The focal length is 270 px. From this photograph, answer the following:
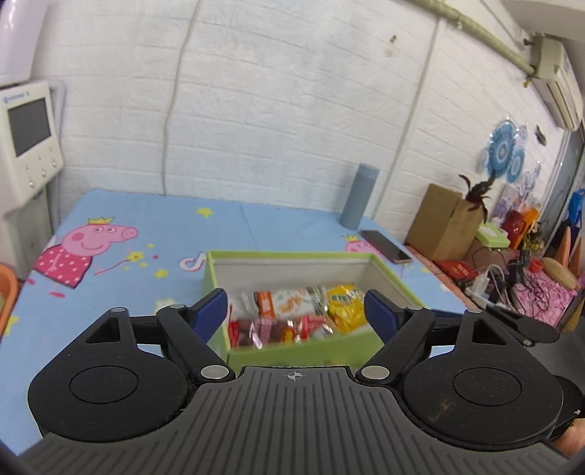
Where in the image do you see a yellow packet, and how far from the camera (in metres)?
(346, 305), 0.394 metres

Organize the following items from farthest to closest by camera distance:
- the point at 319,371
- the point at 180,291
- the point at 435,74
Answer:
the point at 435,74 → the point at 180,291 → the point at 319,371

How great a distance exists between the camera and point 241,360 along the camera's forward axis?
22.6 centimetres

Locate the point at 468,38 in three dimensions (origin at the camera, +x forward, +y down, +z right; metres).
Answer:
(0.674, -0.706, 0.628)

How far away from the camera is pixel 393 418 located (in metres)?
0.044

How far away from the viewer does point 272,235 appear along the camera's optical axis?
0.614 meters

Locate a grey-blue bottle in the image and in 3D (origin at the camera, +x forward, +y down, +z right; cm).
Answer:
[359,196], at (74.0, -9.2, 16.9)

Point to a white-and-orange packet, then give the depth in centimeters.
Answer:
(293, 301), 35.6 centimeters

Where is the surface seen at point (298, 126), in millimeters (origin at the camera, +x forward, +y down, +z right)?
(677, -266, -1)

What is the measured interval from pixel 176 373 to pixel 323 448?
40mm

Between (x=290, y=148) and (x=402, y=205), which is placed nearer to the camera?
(x=290, y=148)

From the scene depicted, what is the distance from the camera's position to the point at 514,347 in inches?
2.28

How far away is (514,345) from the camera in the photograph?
59 mm

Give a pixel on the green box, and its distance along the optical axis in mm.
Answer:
(293, 347), 244 mm

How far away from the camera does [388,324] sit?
0.110 meters

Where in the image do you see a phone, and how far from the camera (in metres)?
(385, 246), 0.719 metres

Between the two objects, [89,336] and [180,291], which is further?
[180,291]

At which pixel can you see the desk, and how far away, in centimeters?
(146, 219), 51.8 centimeters

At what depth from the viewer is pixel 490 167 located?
3.457ft

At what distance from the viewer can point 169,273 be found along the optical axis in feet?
1.326

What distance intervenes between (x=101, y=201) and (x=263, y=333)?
1.673 ft

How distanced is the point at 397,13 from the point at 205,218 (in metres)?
0.788

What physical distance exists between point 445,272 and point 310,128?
681mm
